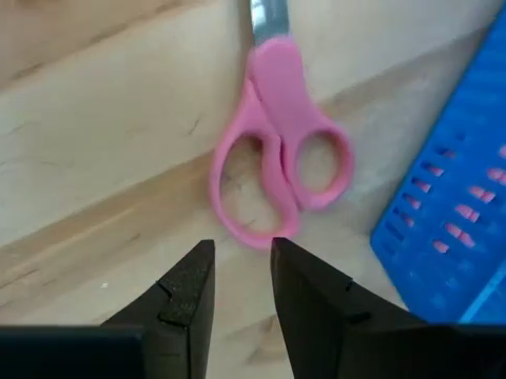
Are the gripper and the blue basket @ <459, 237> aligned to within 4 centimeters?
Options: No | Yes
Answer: No
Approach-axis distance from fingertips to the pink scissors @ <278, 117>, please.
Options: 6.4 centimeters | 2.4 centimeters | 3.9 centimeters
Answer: 2.4 centimeters
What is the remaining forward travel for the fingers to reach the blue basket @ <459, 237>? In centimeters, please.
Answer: 0.6 centimeters
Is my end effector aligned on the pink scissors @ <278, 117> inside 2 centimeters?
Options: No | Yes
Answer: No
